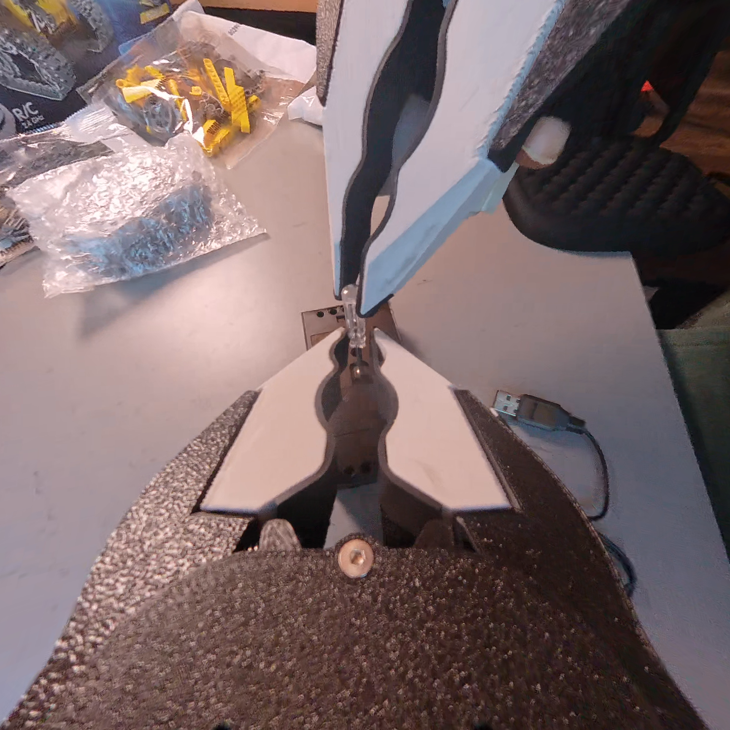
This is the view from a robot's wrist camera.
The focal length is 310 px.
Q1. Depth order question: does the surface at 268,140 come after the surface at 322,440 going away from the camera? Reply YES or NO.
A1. YES

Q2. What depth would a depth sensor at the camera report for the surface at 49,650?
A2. Looks like 5.3 inches.

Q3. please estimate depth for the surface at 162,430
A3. Approximately 7.1 inches.

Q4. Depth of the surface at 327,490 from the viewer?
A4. Somewhere near 2.8 inches.

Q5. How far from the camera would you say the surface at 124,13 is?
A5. Depth: 14.1 inches.

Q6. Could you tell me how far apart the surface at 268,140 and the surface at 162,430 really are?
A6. 12.3 inches

